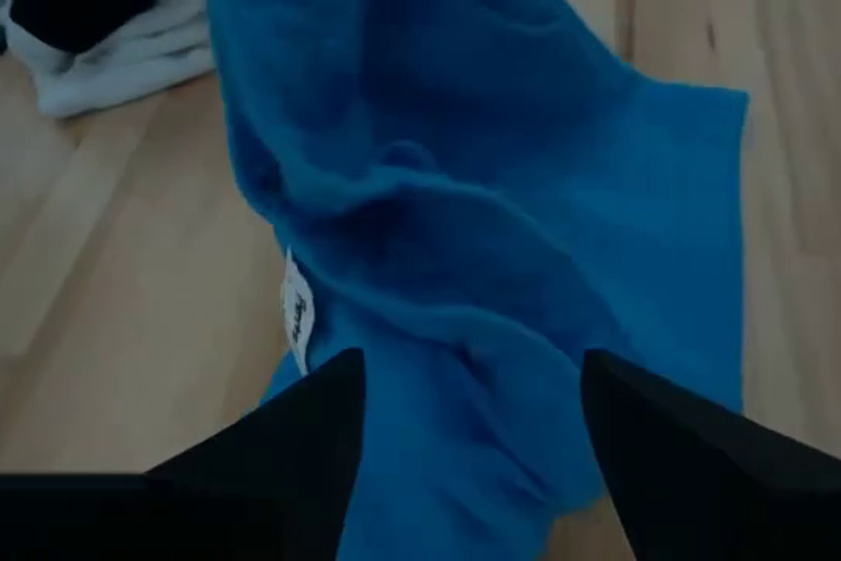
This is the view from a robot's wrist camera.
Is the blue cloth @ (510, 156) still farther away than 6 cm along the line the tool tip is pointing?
Yes.
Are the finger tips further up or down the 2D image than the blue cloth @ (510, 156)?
Down.
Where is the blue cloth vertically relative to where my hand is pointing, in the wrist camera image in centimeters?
Up: 2.9 cm.
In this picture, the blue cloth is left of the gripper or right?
Right.
